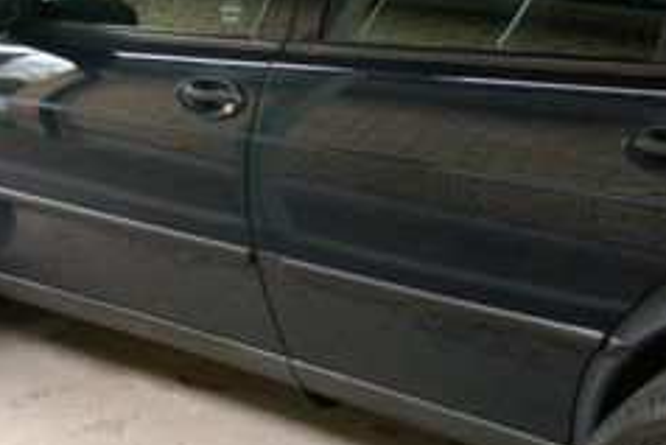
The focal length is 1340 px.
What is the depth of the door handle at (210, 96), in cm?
269.8
